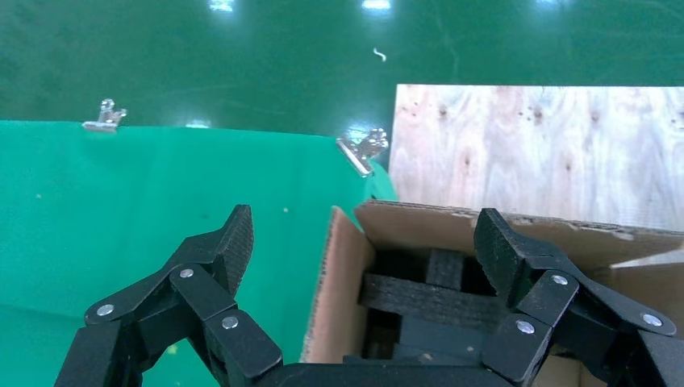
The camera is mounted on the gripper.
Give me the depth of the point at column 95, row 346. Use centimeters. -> 8 centimeters, roughly.
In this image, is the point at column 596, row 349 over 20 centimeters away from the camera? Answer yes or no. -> No
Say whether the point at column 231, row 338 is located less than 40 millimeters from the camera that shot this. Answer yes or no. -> No
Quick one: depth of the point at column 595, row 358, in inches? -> The camera is 4 inches from the point at column 595, row 358.
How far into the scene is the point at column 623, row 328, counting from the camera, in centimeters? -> It's roughly 9 centimeters from the lens.
